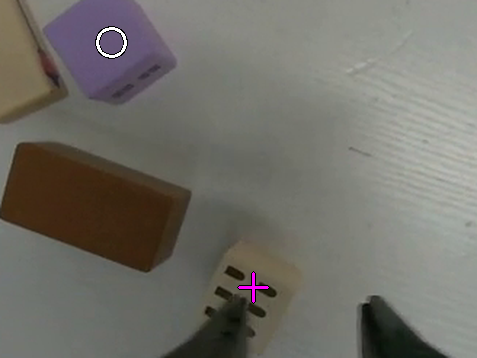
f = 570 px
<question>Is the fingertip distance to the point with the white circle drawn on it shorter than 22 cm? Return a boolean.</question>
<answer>True</answer>
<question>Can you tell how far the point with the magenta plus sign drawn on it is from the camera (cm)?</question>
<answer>Approximately 20.4 cm</answer>
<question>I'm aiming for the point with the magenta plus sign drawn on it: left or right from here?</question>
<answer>Left</answer>
